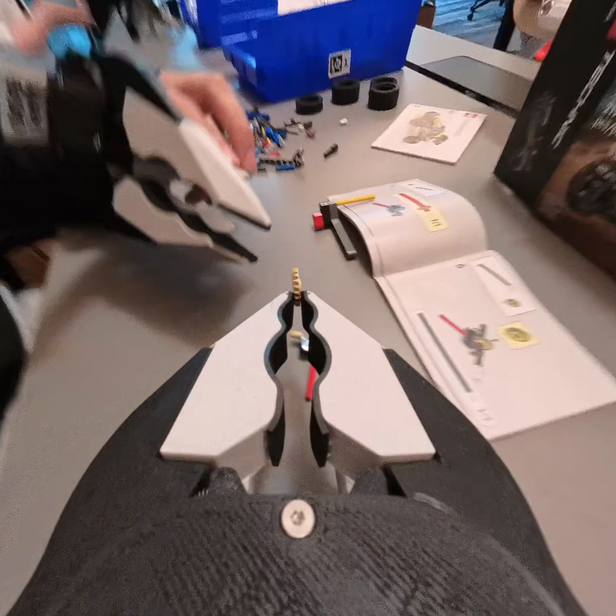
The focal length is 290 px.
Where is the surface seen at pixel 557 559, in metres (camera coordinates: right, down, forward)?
(0.116, 0.118, 0.133)

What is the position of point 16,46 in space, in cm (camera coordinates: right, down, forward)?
(-70.5, -62.9, 68.9)

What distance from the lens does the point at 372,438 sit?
2.62 inches

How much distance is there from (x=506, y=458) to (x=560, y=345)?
92 mm

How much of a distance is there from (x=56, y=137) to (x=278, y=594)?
0.255 m

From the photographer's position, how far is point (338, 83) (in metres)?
0.463

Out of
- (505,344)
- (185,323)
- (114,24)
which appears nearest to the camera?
(505,344)

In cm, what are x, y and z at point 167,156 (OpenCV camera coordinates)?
(-7.4, -7.9, 15.0)

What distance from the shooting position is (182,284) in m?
0.249

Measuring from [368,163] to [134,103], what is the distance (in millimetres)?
272

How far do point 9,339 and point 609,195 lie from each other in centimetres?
51.2

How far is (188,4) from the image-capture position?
0.683 meters

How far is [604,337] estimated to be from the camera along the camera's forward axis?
201 mm

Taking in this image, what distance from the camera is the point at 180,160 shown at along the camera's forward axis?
0.482 feet

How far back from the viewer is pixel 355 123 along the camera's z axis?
0.423 m

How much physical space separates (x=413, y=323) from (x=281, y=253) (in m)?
0.132

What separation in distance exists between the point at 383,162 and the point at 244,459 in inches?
14.62

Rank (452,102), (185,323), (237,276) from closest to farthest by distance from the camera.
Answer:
(185,323)
(237,276)
(452,102)

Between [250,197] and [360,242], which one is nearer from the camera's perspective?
[250,197]

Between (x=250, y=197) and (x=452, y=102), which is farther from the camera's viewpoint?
(x=452, y=102)

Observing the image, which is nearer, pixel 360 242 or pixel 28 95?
pixel 28 95

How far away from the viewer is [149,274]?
0.847ft

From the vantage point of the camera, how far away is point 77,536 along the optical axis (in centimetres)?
4.7
